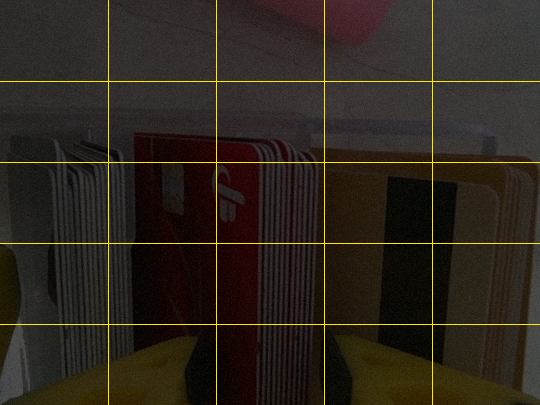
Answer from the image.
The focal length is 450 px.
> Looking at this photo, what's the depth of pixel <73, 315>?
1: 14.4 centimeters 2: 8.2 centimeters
2: 8.2 centimeters
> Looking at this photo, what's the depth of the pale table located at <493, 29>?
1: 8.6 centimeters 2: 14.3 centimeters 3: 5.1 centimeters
2: 14.3 centimeters
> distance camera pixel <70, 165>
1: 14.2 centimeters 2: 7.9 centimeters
2: 7.9 centimeters
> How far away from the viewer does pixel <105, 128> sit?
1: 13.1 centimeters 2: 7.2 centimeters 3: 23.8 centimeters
1: 13.1 centimeters
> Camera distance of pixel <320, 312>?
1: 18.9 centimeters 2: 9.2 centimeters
2: 9.2 centimeters
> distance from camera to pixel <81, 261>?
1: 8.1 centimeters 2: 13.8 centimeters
1: 8.1 centimeters
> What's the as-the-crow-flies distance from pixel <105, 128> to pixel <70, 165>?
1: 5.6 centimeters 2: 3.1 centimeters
1: 5.6 centimeters
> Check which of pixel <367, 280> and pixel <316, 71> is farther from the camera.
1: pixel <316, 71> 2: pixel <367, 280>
1: pixel <316, 71>
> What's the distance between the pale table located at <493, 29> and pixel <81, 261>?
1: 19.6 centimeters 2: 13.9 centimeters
2: 13.9 centimeters
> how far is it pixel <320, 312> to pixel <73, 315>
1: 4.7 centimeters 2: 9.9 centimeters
1: 4.7 centimeters
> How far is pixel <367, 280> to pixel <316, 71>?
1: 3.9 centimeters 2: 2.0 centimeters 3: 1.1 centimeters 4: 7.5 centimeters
4: 7.5 centimeters
